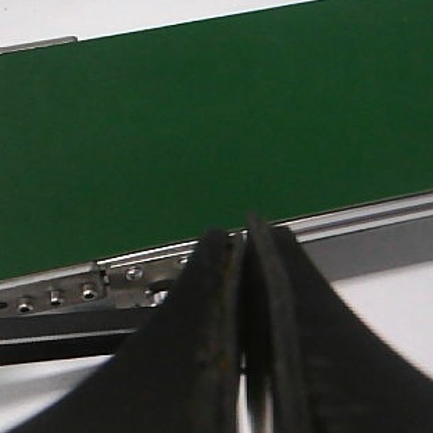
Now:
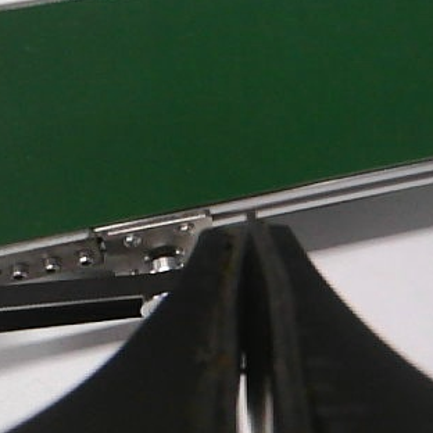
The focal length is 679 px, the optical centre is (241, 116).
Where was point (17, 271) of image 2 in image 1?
[23, 304]
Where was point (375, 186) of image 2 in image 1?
[371, 219]
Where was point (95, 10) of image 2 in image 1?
[100, 51]
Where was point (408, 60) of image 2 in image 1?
[401, 97]
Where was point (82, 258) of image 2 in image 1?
[86, 291]
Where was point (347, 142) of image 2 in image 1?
[343, 176]
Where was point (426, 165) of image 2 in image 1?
[420, 198]
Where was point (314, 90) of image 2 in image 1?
[311, 127]
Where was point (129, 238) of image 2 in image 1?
[131, 270]
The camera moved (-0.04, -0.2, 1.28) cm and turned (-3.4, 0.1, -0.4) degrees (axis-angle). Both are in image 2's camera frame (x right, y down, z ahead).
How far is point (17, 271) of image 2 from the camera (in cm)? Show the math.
Same point in image 1: (23, 304)
Lens distortion: small
With the camera's turn undone = (23, 304) rotated by (3.4, -0.1, 0.4) degrees = (24, 260)
Parallax in y = 260 - 271 = -11 px
Pixels from centre = 260 - 116 = 144 px
Depth = (focal length * move down - pixels from centre * move ahead) / parallax = (679 * (-0.2) - 144 * 1.28) / (-11) = (-135.8 - 184.32) / (-11) = -320.12 / (-11) = 29.1 cm
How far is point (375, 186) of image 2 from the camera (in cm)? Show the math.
Same point in image 1: (371, 219)
Lens distortion: small
With the camera's turn undone = (371, 219) rotated by (3.4, -0.1, 0.4) degrees = (368, 179)
Parallax in x = 368 - 375 = -7 px, too small to triangulate
Estimated depth ~ 32.1 cm
